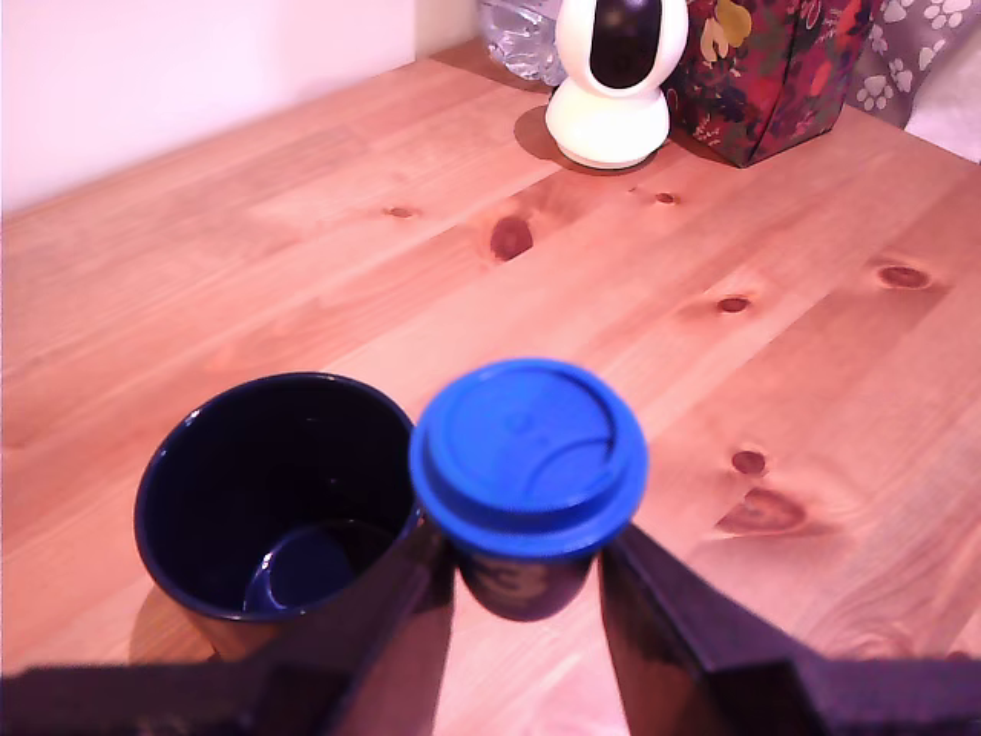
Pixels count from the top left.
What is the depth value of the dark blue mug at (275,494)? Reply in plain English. About 255 mm.
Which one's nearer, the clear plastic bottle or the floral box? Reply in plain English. The floral box is nearer the lens.
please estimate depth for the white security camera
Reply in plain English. About 444 mm.
